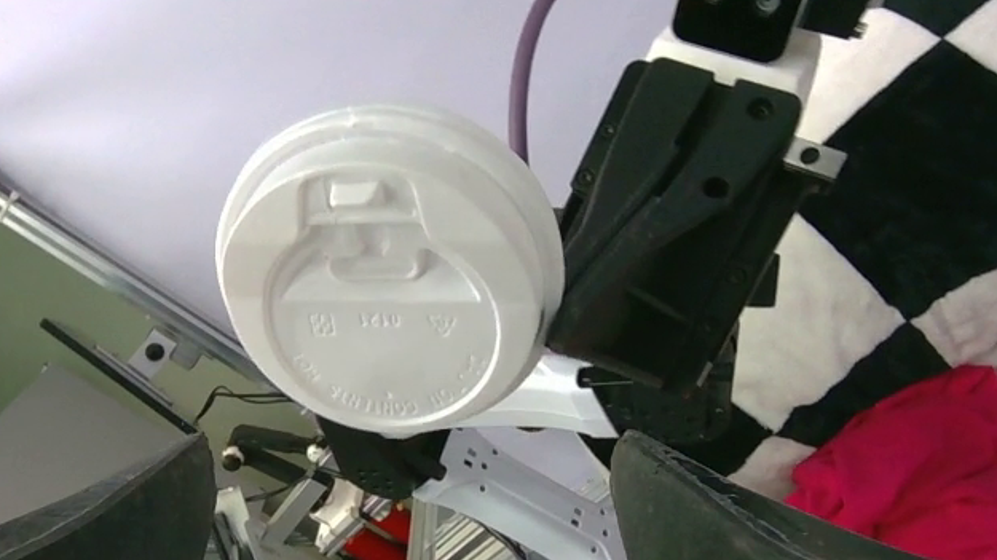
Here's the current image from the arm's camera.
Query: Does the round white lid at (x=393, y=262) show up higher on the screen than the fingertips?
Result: Yes
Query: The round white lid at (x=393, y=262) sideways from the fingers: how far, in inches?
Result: 0.2 inches to the left
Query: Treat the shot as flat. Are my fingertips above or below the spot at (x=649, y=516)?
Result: Above
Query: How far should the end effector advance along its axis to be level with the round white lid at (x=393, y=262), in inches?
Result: Approx. 1.5 inches
